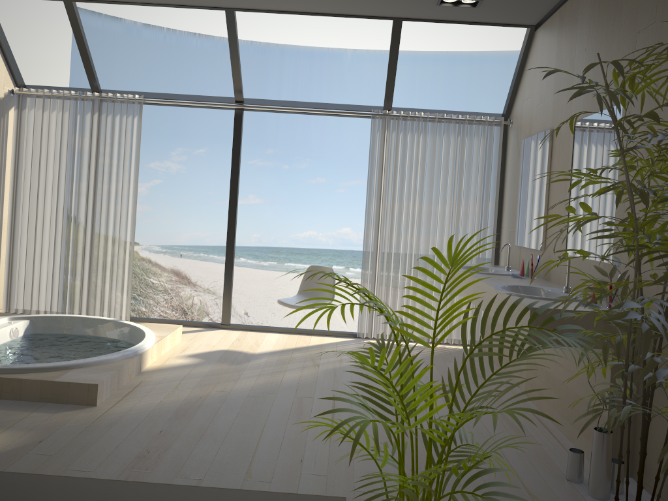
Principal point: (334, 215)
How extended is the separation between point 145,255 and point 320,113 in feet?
35.0

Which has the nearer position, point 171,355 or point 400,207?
point 171,355

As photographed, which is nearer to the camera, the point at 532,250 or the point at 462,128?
the point at 532,250

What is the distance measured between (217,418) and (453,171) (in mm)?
3073

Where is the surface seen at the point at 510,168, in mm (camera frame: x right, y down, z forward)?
(1568, -420, 5132)

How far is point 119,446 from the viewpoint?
8.89 ft

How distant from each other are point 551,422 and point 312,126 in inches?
507

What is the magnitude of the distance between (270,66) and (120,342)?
39.6 ft

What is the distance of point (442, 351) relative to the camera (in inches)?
198

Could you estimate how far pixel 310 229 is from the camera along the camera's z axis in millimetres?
15654

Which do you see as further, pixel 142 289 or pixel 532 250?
pixel 142 289

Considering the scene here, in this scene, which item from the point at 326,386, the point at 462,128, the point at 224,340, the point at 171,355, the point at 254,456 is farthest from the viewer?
the point at 462,128

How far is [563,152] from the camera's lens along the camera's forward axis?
3.89m

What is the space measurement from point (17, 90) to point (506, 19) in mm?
4344

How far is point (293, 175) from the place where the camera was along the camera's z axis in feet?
51.2

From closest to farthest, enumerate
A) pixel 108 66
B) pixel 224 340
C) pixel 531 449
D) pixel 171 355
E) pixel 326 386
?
1. pixel 531 449
2. pixel 326 386
3. pixel 171 355
4. pixel 224 340
5. pixel 108 66

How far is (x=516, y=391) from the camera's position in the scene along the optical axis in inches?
158

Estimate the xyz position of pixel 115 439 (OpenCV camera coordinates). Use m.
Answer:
(-1.05, 1.08, 2.79)

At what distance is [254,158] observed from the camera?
15.5 m

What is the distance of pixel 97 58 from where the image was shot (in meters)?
13.9

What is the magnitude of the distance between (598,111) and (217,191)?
12.8 meters

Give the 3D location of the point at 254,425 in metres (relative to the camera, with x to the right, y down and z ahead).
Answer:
(-0.42, 1.12, 3.08)

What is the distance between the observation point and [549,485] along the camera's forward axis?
2594 mm
